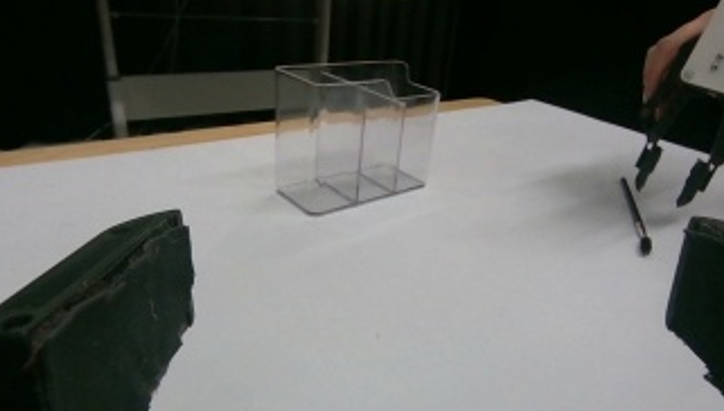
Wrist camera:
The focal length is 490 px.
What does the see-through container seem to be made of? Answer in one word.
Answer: Plastic
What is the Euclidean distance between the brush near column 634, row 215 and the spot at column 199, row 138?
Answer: 46 centimetres
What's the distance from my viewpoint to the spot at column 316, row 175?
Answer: 37 centimetres
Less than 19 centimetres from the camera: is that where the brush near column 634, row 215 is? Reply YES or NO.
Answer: NO
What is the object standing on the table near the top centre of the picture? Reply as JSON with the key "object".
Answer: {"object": "clear divided organizer"}
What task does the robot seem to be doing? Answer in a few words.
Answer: Picking up a small dark brush
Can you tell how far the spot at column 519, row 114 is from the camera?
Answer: 73 centimetres
